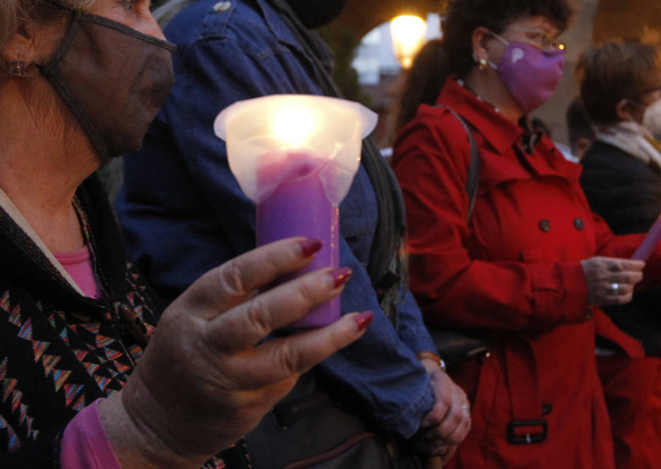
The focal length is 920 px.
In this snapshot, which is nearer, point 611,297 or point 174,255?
point 174,255

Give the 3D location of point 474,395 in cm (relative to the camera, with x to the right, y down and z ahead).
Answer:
(42, 46, 268)

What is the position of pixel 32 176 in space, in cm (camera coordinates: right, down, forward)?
(-48, -9, 146)

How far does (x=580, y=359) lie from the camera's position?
2846 millimetres

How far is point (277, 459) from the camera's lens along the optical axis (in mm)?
1844

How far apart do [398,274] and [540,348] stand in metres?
0.68

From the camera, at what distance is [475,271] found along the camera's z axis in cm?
262

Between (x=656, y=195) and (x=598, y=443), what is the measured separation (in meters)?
1.28

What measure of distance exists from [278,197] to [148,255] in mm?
1198

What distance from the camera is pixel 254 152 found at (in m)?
0.96

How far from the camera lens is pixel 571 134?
4.95 metres

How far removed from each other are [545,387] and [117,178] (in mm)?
1446

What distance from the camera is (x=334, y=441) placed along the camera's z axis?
6.32 feet

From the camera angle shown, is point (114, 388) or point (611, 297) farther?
point (611, 297)

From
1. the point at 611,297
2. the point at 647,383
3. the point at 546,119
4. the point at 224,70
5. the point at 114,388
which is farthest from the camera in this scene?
the point at 546,119

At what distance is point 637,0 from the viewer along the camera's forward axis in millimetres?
15269

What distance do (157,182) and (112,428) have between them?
1111mm

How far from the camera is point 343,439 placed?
6.36 ft

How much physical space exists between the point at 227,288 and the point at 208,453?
0.84 ft

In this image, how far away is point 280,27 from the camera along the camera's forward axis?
7.34 feet

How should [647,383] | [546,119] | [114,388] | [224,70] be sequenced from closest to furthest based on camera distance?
[114,388]
[224,70]
[647,383]
[546,119]

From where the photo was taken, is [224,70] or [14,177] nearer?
[14,177]

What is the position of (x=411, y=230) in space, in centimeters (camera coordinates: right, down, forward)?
(24, -1, 270)
